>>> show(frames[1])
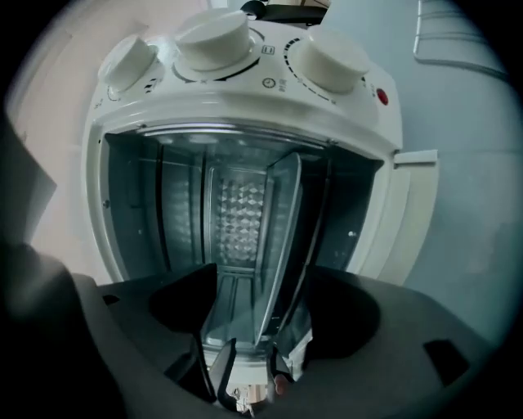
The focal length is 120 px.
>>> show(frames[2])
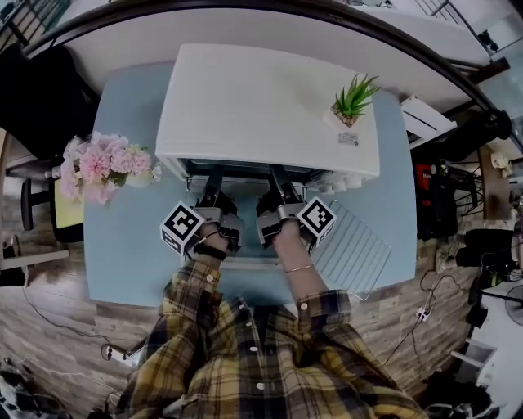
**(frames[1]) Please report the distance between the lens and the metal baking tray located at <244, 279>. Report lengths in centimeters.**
32.0 centimeters

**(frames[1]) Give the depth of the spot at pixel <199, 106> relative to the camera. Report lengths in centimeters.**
4.7 centimeters

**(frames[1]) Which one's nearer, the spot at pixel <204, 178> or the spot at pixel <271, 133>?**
the spot at pixel <271, 133>

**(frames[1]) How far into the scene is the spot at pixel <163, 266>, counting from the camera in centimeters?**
13.5 centimeters

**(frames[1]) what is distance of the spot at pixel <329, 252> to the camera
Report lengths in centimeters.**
11.9 centimeters

